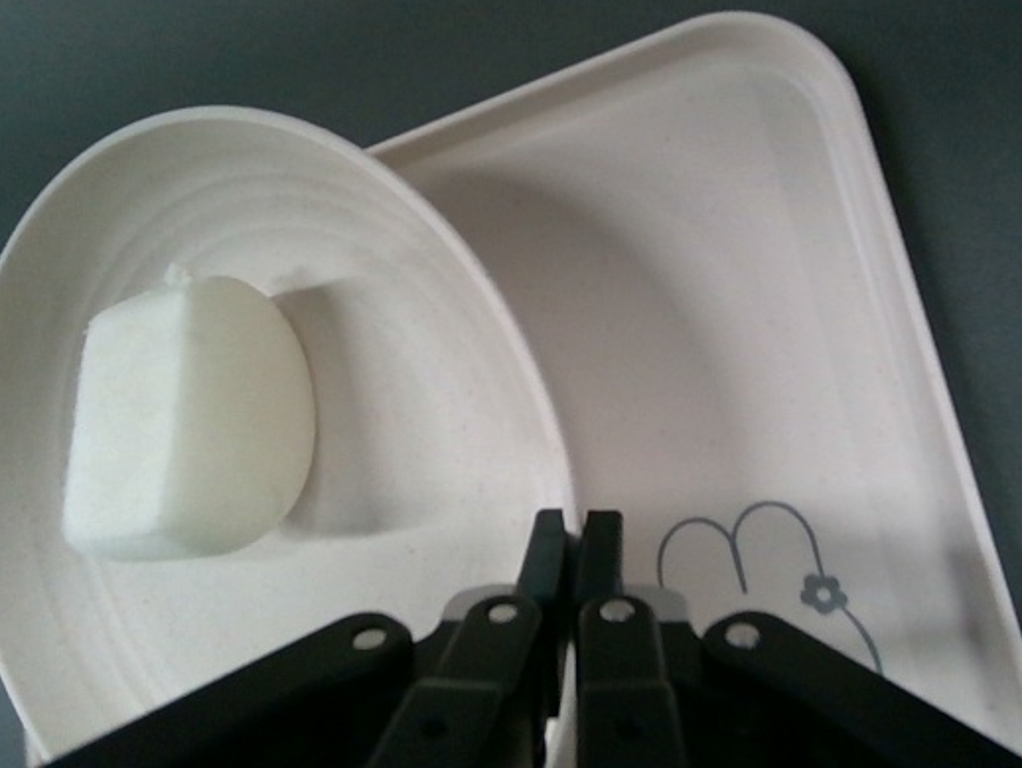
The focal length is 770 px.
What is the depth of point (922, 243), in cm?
18.5
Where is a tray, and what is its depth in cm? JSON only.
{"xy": [764, 275], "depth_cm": 19.2}
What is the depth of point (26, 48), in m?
0.30
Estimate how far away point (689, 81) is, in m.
0.20
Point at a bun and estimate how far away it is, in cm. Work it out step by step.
Pixel: (184, 415)
Edges: (178, 560), (213, 278)
Size in pixels = √((213 − 178)² + (560 − 278)²) = 284 px
Real size ≈ 5.8 cm
Depth = focal length × real size / size in pixels = 770 × 5.8 / 284 = 15.7 cm
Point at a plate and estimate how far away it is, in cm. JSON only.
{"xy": [413, 415], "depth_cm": 17.7}
